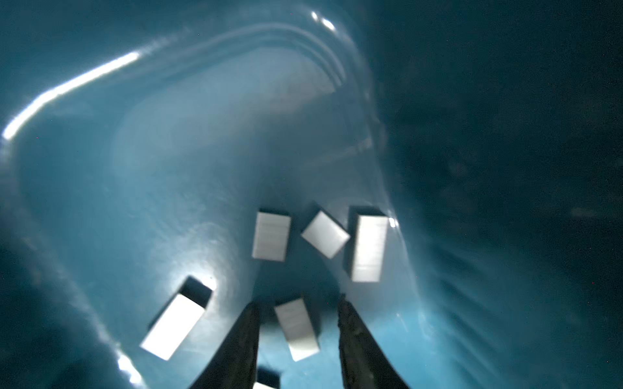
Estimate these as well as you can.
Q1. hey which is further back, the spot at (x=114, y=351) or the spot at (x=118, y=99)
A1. spot at (x=114, y=351)

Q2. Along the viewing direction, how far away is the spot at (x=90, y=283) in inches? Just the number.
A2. 3.4

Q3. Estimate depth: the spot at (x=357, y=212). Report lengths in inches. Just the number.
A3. 3.5

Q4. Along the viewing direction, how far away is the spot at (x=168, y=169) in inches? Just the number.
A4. 3.1

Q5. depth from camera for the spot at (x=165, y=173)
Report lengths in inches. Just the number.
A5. 3.1

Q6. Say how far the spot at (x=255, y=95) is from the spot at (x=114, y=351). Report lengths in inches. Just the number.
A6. 4.5

